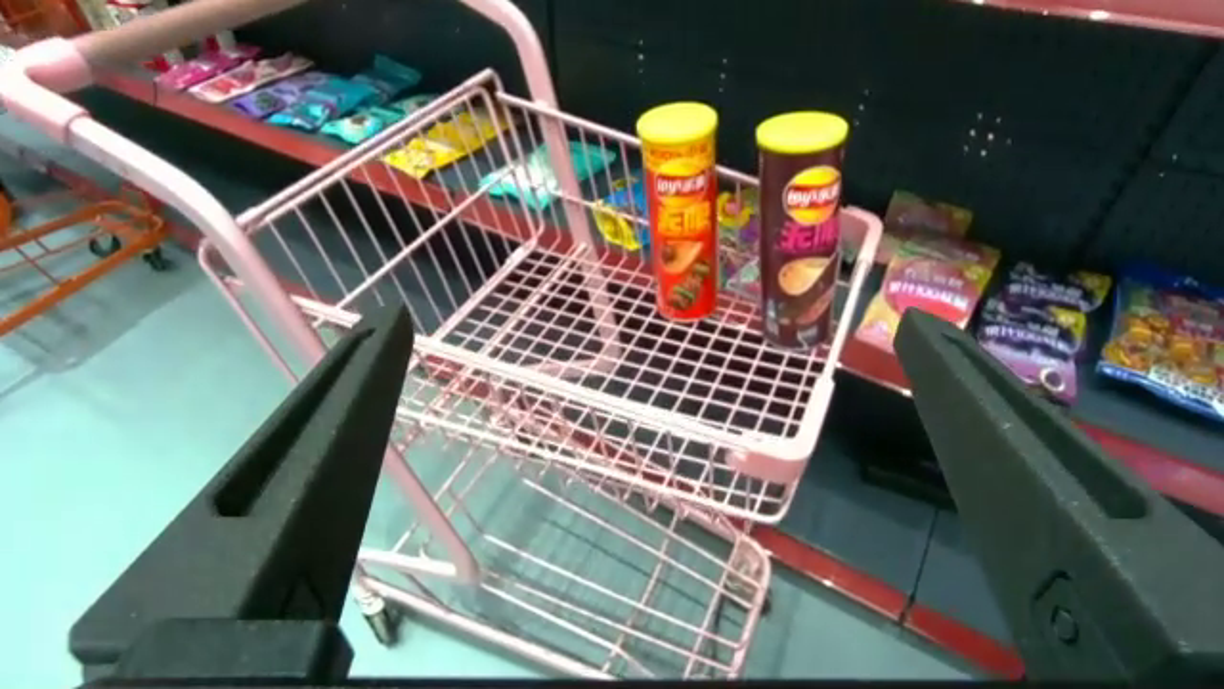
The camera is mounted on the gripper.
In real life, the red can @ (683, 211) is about 8 inches long.
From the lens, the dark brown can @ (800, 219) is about 20 inches away.
